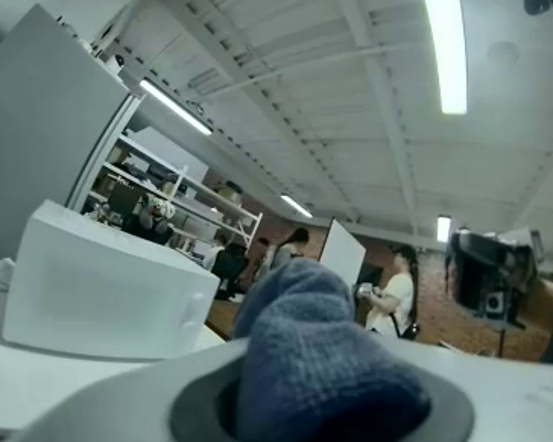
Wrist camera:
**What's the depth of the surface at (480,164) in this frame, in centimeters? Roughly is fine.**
Close to 201 cm.

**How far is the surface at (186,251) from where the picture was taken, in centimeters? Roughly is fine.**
The depth is 355 cm.

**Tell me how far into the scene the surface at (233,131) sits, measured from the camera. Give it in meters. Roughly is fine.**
Somewhere near 3.79 m.

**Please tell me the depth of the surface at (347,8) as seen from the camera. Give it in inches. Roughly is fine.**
It's 43 in away.

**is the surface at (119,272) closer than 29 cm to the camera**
no

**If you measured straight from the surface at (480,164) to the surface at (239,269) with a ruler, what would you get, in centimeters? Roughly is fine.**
The distance is about 339 cm.

